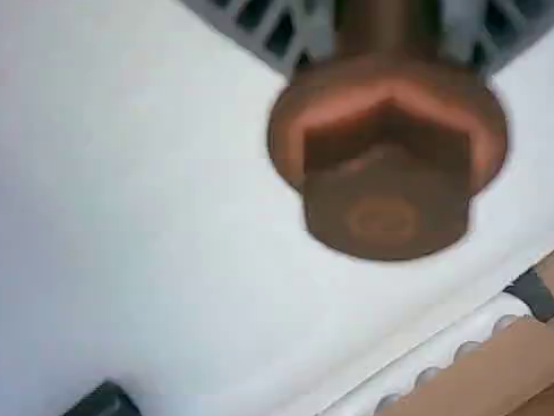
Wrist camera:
Where along the depth axis is the surface at (x=502, y=190), counting from the camera?
About 33.9 centimeters.
Find out if the surface at (x=314, y=402) is farther than 10 centimeters from the camera
(Y/N)
Y.
Camera-to-surface at (x=441, y=365) range?
About 31.9 centimeters.
How far does the camera sit from the surface at (x=526, y=372)?
About 30.9 centimeters.
How far away does the surface at (x=545, y=399) sit from the point where this was shot?
About 30.4 centimeters.
How far does the camera sit from the surface at (x=529, y=389)?
About 30.6 centimeters.
